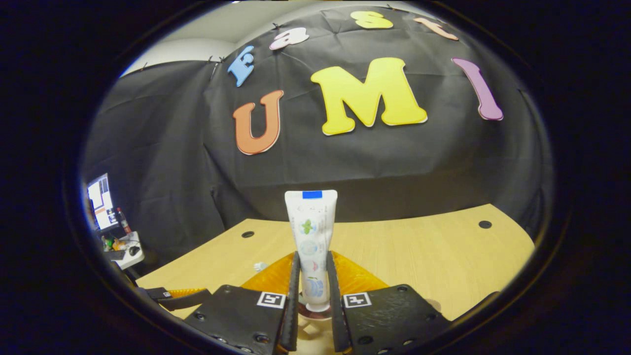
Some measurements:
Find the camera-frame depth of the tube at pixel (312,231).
117 mm
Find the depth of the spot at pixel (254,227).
617 mm
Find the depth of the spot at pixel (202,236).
675 mm
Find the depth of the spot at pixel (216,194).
796 mm
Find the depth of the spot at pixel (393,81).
387 mm
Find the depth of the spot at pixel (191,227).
622 mm
